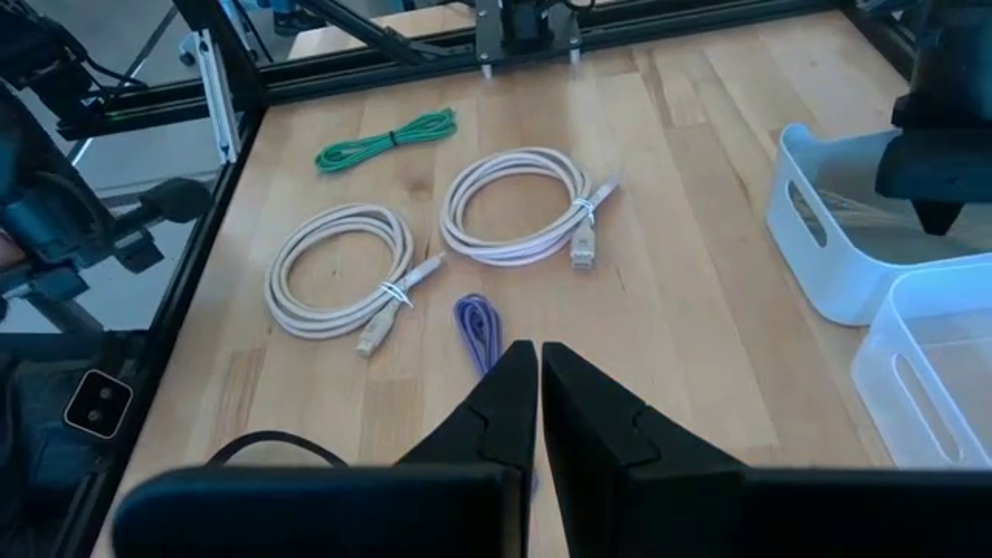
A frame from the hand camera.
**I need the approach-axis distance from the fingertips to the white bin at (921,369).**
around 133 mm

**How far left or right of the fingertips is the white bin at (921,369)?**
right 214 mm

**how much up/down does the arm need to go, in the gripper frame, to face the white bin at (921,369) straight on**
down 82 mm

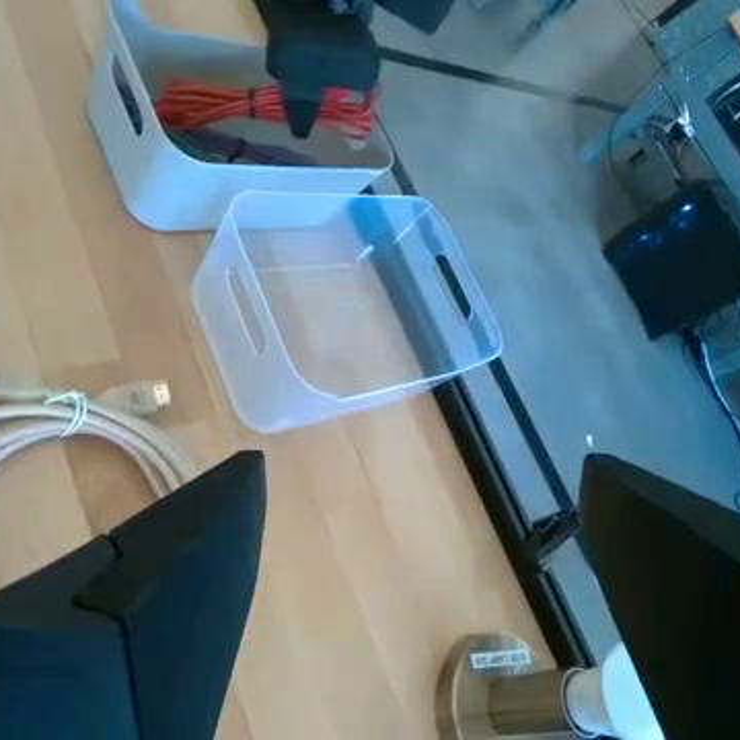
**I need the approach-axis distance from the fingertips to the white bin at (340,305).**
around 411 mm

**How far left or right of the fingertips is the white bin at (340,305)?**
left 33 mm

